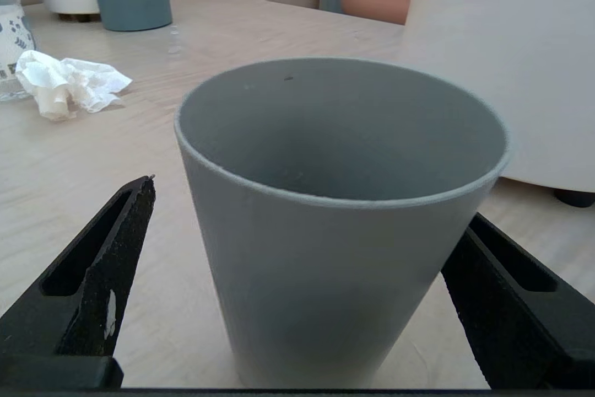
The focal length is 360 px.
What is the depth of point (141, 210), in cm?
11.0
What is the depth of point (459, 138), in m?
0.090
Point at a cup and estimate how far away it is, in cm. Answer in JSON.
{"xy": [340, 220], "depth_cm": 5.8}
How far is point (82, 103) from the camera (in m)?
0.361
